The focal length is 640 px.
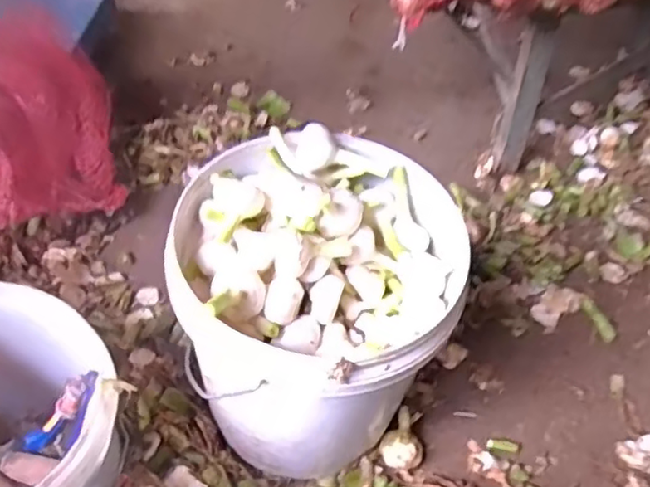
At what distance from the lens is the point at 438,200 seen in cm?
63.4

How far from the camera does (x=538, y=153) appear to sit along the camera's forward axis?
111.3cm

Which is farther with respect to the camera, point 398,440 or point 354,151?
point 398,440

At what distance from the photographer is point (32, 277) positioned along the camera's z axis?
2.790ft

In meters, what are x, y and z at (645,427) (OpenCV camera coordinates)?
(0.410, 0.235, 0.779)

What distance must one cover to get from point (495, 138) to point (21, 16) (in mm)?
730

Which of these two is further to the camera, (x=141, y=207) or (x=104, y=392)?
(x=141, y=207)

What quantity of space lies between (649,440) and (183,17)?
1154 mm

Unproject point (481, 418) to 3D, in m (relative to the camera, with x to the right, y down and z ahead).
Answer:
(0.200, 0.223, 0.792)

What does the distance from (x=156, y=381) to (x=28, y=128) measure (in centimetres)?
38.1

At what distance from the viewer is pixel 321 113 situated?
116.9 centimetres

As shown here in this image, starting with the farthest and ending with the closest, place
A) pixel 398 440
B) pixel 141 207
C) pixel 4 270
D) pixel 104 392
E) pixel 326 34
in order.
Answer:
pixel 326 34 → pixel 141 207 → pixel 4 270 → pixel 398 440 → pixel 104 392

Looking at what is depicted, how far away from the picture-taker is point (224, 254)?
0.578 m

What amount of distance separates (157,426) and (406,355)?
32.8 centimetres

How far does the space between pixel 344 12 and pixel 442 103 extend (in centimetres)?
36.9

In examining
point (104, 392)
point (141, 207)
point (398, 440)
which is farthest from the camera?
point (141, 207)

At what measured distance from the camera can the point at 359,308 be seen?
62.1 cm

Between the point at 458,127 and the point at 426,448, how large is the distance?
62.4cm

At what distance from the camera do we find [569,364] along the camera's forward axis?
842 mm

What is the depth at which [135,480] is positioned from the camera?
67.7cm

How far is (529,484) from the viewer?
727 mm

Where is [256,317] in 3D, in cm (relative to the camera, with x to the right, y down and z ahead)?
(-5.9, 6.5, 56.2)

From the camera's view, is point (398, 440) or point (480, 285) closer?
point (398, 440)
